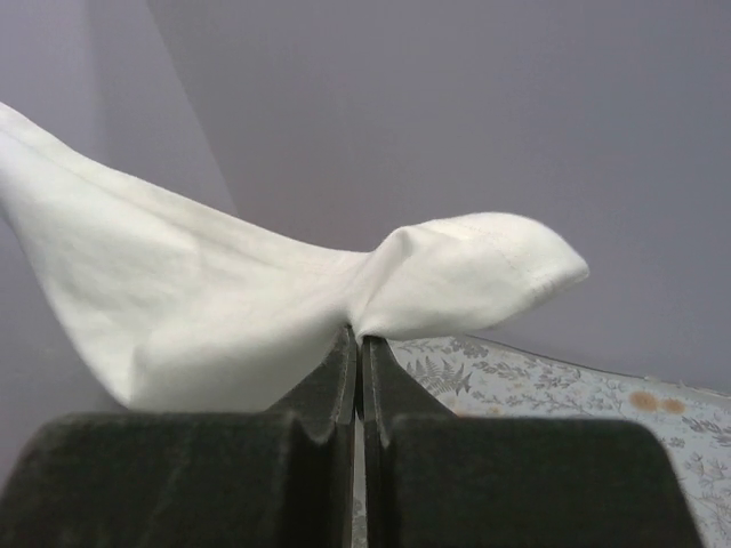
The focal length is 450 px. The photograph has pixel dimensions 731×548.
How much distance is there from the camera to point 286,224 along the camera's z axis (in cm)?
104.2

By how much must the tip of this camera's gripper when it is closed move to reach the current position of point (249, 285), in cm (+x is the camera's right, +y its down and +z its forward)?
(-5.6, -1.6, 7.3)

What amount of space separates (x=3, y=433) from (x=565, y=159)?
102.0 cm

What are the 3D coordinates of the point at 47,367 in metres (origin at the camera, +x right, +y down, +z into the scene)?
(-0.584, 0.161, 0.813)

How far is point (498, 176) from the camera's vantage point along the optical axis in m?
0.687

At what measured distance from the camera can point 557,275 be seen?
14.9cm

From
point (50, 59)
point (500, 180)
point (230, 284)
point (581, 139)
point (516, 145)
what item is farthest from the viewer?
point (50, 59)

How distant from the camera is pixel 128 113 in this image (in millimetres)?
851

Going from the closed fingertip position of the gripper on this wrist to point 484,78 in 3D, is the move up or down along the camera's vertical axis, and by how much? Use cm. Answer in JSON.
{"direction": "up", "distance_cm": 29.4}

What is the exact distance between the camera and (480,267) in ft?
0.496

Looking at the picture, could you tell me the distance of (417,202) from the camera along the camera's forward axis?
31.57 inches

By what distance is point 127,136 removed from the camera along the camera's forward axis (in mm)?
857

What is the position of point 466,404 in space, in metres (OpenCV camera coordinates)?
(0.175, 0.218, 0.778)

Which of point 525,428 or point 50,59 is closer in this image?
point 525,428

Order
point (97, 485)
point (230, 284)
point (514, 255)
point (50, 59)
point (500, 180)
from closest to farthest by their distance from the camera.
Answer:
point (97, 485), point (514, 255), point (230, 284), point (500, 180), point (50, 59)

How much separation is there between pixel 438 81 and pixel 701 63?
31.4 cm

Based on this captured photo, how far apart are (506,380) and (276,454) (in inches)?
32.55

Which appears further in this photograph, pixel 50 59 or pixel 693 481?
pixel 50 59

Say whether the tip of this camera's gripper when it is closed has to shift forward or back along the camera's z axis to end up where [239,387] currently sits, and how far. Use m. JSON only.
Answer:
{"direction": "forward", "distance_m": 0.072}

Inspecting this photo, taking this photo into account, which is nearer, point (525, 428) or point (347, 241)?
point (525, 428)

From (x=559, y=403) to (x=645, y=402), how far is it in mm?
130

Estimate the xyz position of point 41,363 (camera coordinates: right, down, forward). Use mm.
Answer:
(-588, 153, 804)

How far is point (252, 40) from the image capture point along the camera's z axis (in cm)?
77.7

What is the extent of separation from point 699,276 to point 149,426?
2.467 feet

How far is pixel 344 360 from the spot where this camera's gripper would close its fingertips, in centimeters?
4.1

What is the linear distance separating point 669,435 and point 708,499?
0.095m

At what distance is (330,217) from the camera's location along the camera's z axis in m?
0.947
